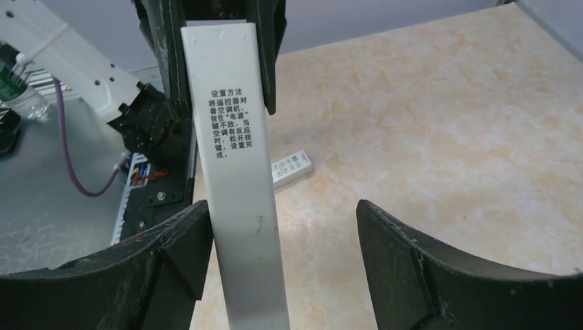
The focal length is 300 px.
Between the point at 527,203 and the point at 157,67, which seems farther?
the point at 157,67

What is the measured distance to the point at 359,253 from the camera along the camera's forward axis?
0.399 metres

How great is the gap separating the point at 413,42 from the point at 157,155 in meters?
0.556

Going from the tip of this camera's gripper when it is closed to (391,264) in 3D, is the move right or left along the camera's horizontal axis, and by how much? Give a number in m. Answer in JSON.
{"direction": "right", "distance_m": 0.037}

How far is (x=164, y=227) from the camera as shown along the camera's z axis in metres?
0.106

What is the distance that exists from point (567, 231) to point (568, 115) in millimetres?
205

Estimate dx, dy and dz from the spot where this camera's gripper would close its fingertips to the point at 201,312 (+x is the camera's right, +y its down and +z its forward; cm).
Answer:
(-11.6, 17.3, 24.3)

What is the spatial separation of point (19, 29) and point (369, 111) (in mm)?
497

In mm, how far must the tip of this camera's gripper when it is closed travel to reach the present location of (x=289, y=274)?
281

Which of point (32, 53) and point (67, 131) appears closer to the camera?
point (32, 53)

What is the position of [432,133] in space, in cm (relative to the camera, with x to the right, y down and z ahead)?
(23.2, -5.6, 48.7)

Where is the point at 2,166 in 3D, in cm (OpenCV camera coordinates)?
(-61.8, -0.1, 62.9)

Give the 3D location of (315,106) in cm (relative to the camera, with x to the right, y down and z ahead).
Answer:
(4.5, -11.6, 56.9)

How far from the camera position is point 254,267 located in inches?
5.00

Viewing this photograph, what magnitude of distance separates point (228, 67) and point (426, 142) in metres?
0.440

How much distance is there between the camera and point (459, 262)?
0.076 metres

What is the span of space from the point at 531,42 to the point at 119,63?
89.5cm

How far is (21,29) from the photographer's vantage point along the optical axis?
13.21 inches

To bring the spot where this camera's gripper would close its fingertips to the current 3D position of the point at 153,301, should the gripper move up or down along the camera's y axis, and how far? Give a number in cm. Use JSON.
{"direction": "down", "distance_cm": 1.8}

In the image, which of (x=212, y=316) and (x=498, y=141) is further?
(x=498, y=141)

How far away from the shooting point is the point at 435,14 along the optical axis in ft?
2.301

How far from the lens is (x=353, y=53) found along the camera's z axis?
0.638 metres

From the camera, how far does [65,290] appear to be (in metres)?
0.051

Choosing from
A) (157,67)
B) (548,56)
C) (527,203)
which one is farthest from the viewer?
(157,67)

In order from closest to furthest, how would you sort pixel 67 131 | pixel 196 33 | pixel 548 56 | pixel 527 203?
pixel 196 33 → pixel 527 203 → pixel 548 56 → pixel 67 131

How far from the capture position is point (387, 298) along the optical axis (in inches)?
4.08

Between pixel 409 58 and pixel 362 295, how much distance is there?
18.37 inches
